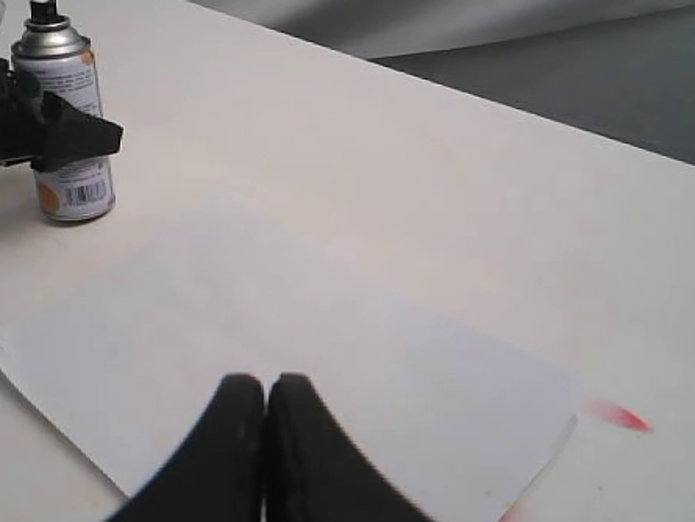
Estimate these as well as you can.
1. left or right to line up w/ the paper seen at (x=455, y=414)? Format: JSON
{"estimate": "right"}
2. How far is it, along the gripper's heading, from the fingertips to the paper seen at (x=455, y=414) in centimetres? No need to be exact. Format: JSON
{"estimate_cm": 28}
